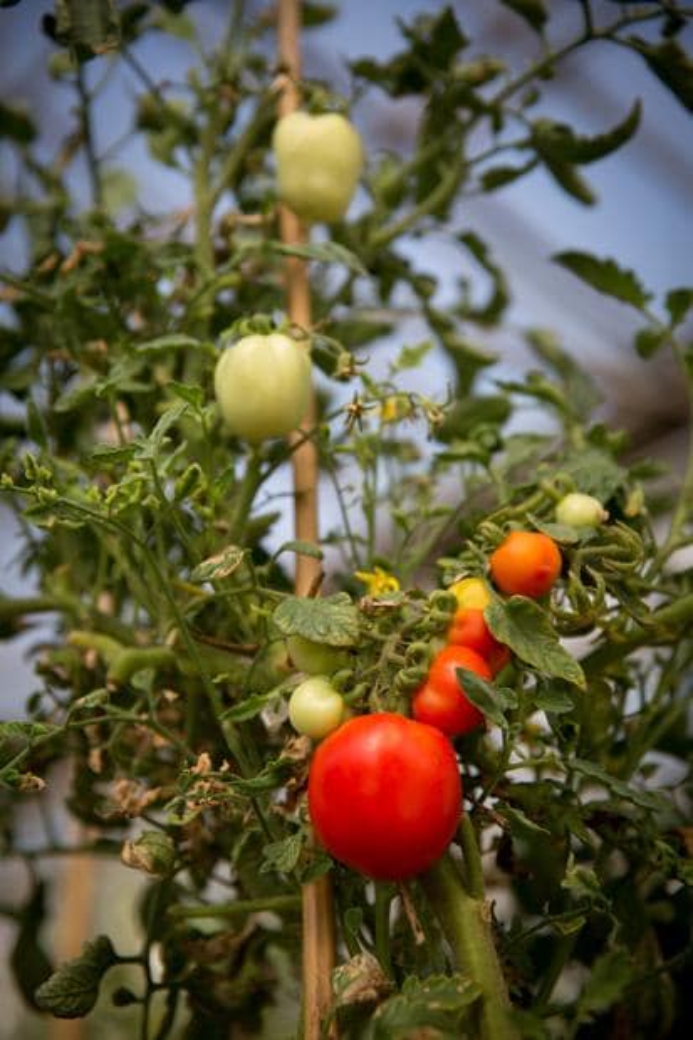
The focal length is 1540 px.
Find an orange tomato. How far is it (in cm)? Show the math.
Position in the image: (450, 693)
Endpoints: (440, 728), (463, 646)
Apparent size = √((463 − 440)² + (728 − 646)²) = 85 px
Actual size ≈ 3.5 cm
Depth = focal length × actual size ÷ apparent size = 1540 × 3.5 ÷ 85 = 63.4 cm
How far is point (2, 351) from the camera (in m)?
0.96
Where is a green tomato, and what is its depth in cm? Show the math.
Position in the image: (317, 165)
Endpoints: (312, 116), (323, 220)
Apparent size = √((323 − 312)² + (220 − 116)²) = 105 px
Actual size ≈ 5.7 cm
Depth = focal length × actual size ÷ apparent size = 1540 × 5.7 ÷ 105 = 83.6 cm
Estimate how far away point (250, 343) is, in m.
0.73
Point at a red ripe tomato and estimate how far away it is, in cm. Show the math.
Position in the image: (385, 795)
Endpoints: (371, 715), (398, 879)
Apparent size = √((398 − 371)² + (879 − 715)²) = 166 px
Actual size ≈ 6.6 cm
Depth = focal length × actual size ÷ apparent size = 1540 × 6.6 ÷ 166 = 61.2 cm
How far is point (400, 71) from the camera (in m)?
0.96
